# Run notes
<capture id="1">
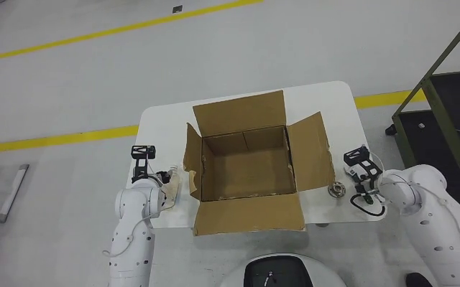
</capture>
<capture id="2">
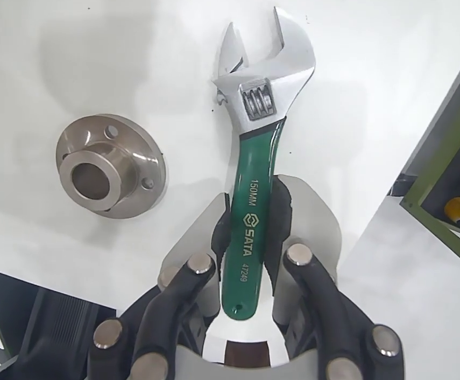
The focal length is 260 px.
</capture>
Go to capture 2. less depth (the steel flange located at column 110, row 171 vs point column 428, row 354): steel flange located at column 110, row 171
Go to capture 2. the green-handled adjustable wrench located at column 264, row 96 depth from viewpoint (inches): 4.4
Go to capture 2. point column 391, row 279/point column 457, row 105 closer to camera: point column 457, row 105
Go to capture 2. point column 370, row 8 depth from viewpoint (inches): 4.1
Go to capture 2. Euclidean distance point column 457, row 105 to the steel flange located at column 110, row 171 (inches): 33.5
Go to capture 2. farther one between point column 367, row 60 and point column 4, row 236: point column 4, row 236
